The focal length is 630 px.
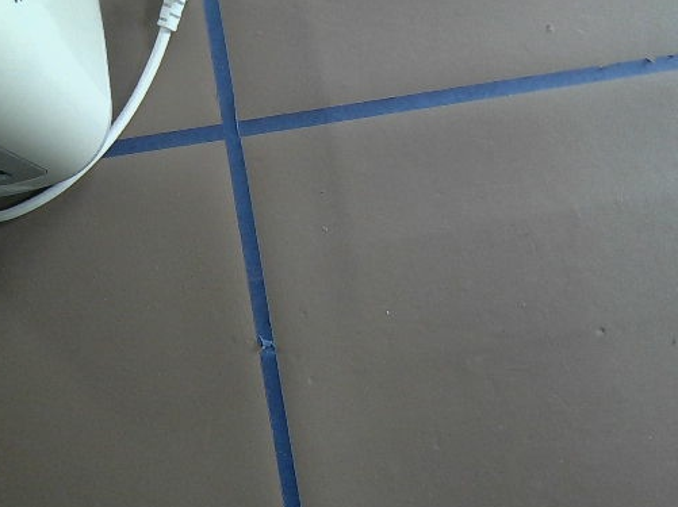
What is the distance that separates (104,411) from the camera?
1.220ft

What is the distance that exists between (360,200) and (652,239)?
0.185 metres

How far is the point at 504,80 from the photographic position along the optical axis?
0.404m

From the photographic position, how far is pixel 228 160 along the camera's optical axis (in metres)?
0.388

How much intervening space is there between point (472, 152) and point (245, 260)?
0.156m

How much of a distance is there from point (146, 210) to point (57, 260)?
0.062 meters

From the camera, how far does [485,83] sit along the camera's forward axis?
0.403 metres

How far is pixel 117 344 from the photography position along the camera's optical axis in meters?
0.376

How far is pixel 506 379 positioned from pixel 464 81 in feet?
0.613

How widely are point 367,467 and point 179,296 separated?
0.509ft

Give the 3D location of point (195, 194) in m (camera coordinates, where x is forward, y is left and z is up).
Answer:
(0.385, 0.088, 0.037)

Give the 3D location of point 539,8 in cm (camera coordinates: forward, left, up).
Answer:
(40.9, -12.6, 15.4)

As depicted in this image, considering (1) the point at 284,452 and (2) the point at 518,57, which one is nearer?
(1) the point at 284,452

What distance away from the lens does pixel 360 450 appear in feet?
1.250

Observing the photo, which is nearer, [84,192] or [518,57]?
[84,192]

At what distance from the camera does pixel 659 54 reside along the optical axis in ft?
1.353

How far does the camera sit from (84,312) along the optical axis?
1.232 ft

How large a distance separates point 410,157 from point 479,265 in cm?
8.0

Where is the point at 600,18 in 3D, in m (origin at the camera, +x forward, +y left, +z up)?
(0.411, -0.164, 0.148)

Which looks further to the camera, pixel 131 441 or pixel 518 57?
pixel 518 57

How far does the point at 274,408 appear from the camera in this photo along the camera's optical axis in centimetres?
37.9
